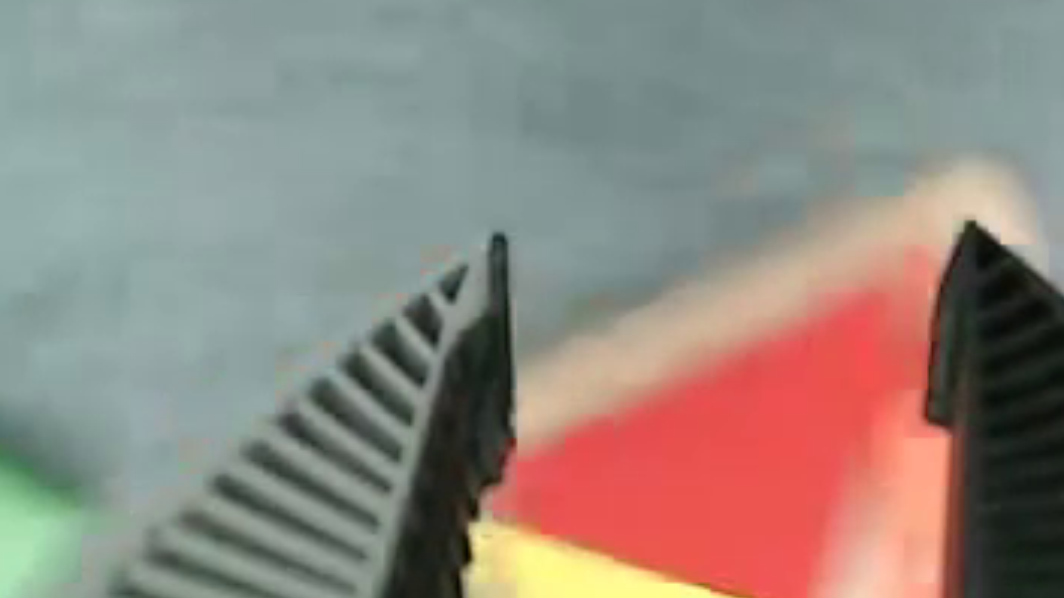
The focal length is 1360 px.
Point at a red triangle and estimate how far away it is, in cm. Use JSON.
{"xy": [711, 484], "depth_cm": 21.5}
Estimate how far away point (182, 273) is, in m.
0.210
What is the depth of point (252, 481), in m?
0.092
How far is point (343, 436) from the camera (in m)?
0.096
